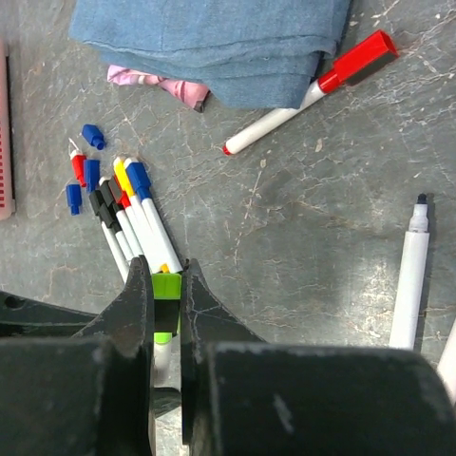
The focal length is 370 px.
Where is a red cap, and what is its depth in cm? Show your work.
Location: (370, 56)
Edges: (347, 51), (365, 77)
Apparent size = √((365 − 347)² + (77 − 51)²) = 32 px
Real size ≈ 1.5 cm
Depth = focal length × real size / apparent size = 370 × 1.5 / 32 = 17.3 cm
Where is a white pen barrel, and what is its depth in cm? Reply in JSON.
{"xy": [416, 241], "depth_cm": 15.9}
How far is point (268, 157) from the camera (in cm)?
22.2
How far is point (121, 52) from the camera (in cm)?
27.3
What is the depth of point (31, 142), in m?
0.509
